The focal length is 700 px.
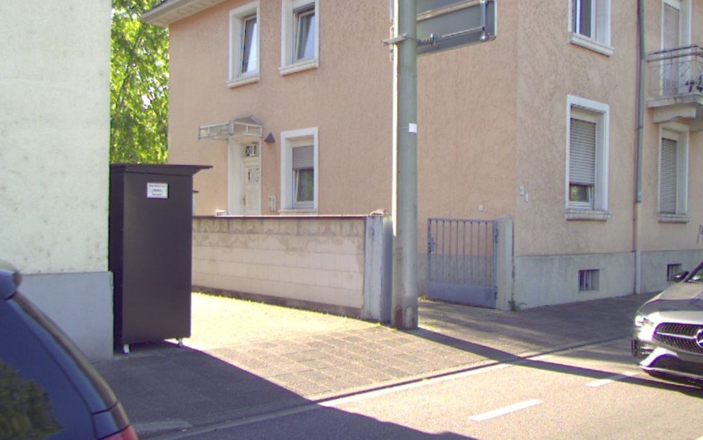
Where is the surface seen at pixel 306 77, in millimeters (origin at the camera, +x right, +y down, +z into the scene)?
(-1045, -3172, 16247)

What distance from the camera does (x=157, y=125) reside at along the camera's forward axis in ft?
99.4

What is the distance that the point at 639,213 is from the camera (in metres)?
15.8

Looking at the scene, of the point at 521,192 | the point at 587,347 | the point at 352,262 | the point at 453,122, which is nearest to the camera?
the point at 587,347

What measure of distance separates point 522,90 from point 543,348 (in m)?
5.07

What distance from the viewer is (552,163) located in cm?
1325

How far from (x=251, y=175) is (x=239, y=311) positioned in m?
8.47

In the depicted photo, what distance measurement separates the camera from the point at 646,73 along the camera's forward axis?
1566cm

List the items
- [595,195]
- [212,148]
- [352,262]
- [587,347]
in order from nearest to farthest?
[587,347], [352,262], [595,195], [212,148]

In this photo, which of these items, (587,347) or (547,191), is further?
(547,191)

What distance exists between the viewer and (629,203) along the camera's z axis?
1549 centimetres

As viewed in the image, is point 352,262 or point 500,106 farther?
point 500,106

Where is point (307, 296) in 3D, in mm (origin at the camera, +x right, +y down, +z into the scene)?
(-709, 1160, 11077)

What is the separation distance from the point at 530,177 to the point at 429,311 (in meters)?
3.27

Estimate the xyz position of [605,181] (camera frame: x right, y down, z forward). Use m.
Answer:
(5.14, -0.76, 14.91)

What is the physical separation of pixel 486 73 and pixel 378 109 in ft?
8.59

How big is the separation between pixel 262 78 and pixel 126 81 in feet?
49.6

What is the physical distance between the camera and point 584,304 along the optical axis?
42.8 ft

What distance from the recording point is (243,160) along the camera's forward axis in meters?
18.4

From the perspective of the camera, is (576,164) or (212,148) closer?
(576,164)

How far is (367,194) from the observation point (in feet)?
48.9

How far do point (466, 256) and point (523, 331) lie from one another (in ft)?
9.53

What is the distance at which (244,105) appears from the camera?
1796 centimetres
